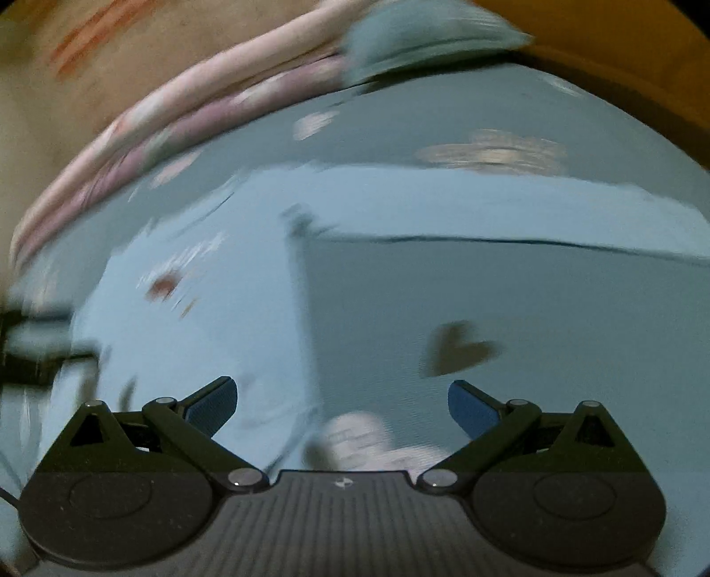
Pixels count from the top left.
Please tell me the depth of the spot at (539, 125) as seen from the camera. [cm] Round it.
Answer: About 33 cm.
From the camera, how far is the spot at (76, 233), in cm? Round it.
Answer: About 90 cm.
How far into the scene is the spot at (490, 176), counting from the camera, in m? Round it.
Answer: About 0.28 m.
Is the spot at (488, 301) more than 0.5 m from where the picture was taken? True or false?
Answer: False.
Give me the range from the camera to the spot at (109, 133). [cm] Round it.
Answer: About 74 cm.
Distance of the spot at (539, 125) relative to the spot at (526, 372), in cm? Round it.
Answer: About 35 cm.
